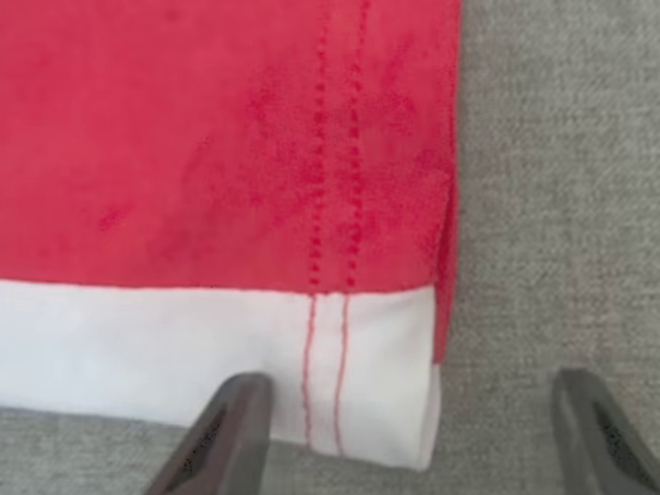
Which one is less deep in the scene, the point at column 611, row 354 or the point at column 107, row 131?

point at column 611, row 354

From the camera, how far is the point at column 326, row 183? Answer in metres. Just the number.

0.107

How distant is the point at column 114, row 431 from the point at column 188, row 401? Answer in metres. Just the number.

0.014

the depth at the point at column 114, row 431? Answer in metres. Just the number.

0.112

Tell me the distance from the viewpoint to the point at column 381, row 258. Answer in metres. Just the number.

0.102

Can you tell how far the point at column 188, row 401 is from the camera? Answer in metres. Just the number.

0.107

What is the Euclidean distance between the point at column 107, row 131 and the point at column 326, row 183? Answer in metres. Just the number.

0.036

